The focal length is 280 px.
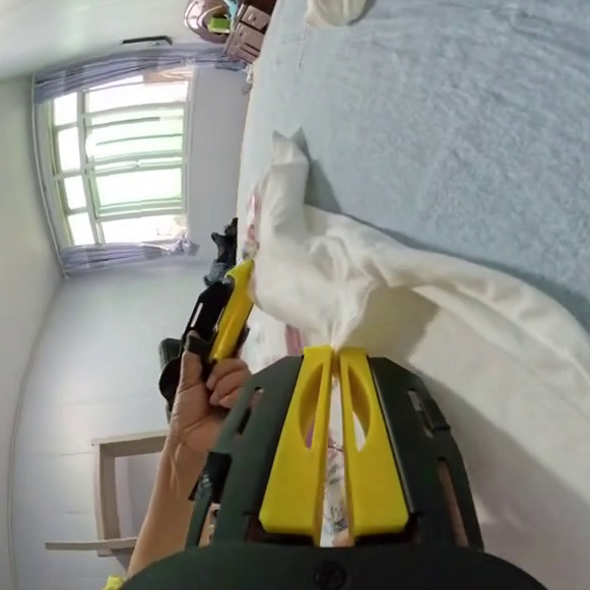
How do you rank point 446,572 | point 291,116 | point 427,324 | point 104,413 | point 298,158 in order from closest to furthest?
point 446,572 < point 427,324 < point 298,158 < point 291,116 < point 104,413

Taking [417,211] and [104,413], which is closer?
[417,211]

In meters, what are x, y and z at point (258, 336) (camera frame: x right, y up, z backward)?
(-0.077, -0.084, -0.590)

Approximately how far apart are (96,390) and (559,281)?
3.50 m

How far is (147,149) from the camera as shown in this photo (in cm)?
329.6

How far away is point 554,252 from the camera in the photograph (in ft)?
0.23

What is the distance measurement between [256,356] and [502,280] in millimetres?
594

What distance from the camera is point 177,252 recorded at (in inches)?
165.61

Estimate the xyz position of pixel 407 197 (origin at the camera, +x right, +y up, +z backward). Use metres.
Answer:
(0.058, 0.055, -0.144)

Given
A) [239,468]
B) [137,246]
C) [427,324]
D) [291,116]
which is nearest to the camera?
[239,468]

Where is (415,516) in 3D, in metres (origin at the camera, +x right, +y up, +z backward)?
(0.027, -0.050, -0.047)

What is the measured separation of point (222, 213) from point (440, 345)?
164.54 inches

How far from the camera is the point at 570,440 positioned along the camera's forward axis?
5.3 centimetres

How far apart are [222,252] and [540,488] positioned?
2.65 metres

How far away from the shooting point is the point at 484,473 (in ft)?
0.28

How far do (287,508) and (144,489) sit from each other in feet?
10.34

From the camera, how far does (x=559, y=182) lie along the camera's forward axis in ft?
0.21

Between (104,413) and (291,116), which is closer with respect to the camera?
(291,116)

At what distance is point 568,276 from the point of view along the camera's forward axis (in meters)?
0.06

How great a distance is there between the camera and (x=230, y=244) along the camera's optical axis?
2.56 m

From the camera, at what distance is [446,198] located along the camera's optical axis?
11.7 cm

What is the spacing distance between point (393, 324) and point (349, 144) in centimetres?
14.3

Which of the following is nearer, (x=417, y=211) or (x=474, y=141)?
(x=474, y=141)
